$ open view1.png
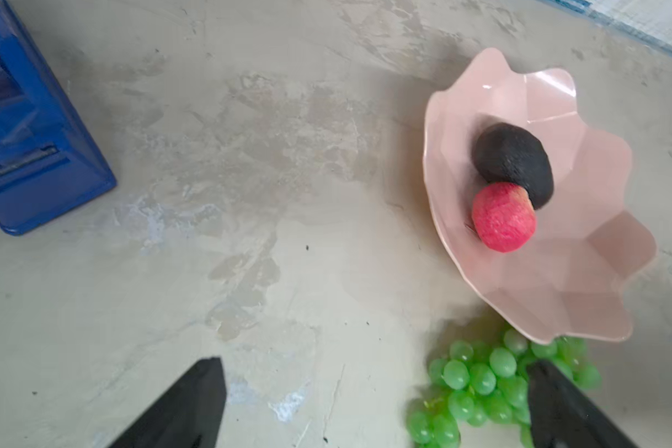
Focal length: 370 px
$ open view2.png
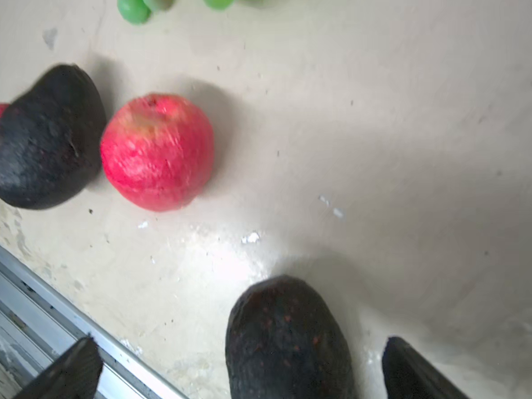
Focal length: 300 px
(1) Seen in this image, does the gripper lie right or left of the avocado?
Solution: right
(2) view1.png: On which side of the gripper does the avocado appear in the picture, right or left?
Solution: right
